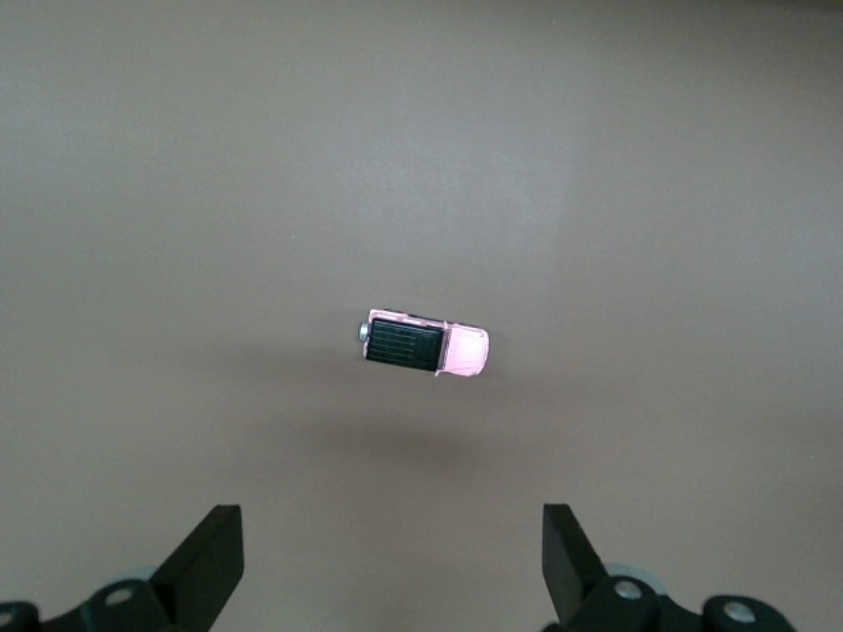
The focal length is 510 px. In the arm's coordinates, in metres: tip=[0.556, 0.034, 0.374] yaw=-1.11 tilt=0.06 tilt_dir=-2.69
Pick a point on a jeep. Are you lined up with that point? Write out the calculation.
Jeep: pixel (424, 346)
Going straight down, the gripper lands at: (415, 336)
Error right in the image ≈ 0.009 m
Error up in the image ≈ -0.011 m
Image right, in the arm's axes = (cos(yaw), sin(yaw)) = (cos(-1.11), sin(-1.11)) = (0.445, -0.896)
Image up, in the arm's axes = (-sin(yaw), cos(yaw)) = (0.896, 0.445)
Move = error right · image right + error up · image up = 0.009 · (0.445, -0.896) + (-0.011) · (0.896, 0.445) = (-0.006, -0.013) m
New position = tip + move = (0.556, 0.034) + (-0.006, -0.013) = (0.550, 0.021) m
Distance to move = √((-0.006)² + (-0.013)²) = 0.014 m
Lined up (within 0.02 m)? 0.014 < 0.02, so yes
